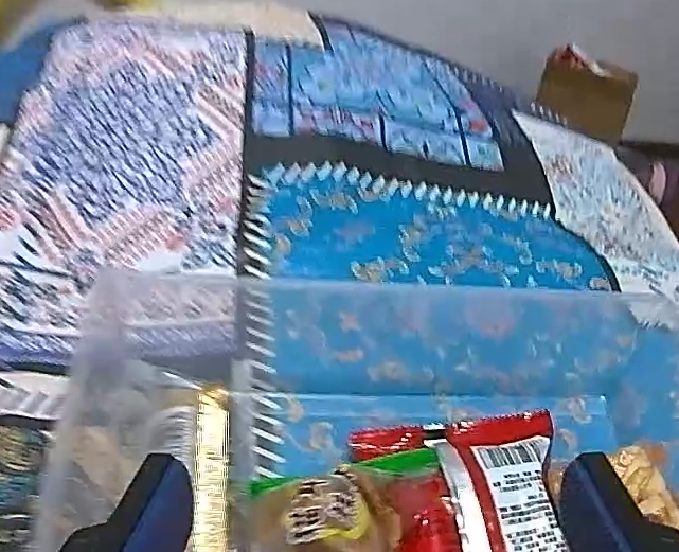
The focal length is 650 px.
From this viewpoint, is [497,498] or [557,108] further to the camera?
[557,108]

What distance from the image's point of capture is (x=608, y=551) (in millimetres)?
83

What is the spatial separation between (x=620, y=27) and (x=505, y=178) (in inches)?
50.02

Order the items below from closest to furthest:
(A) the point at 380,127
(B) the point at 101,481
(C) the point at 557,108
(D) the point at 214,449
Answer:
(B) the point at 101,481 < (D) the point at 214,449 < (A) the point at 380,127 < (C) the point at 557,108

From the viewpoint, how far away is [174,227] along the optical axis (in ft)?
1.241

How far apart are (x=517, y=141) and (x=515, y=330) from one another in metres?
0.249

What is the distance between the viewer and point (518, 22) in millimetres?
1390

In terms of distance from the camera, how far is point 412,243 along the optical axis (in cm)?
37.9

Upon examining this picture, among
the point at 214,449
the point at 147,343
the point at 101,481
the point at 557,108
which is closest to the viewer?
the point at 101,481

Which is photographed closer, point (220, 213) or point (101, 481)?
point (101, 481)

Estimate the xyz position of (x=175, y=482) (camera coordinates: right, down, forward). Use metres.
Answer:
(-0.028, 0.035, 0.105)

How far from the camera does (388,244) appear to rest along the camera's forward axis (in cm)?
37.7

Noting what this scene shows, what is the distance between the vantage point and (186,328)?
294mm

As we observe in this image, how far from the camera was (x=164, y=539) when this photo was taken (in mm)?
95

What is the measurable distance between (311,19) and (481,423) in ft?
1.418

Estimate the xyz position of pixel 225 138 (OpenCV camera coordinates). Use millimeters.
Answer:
(-75, -90, 416)

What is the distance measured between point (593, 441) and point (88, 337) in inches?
9.35

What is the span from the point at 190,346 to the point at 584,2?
4.718ft

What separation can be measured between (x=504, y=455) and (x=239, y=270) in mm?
172

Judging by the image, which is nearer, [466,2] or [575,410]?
[575,410]

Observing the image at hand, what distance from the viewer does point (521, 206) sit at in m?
0.456

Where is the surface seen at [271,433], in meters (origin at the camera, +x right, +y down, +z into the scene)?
(-0.031, 0.070, 0.286)

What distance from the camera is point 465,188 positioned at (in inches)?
17.83
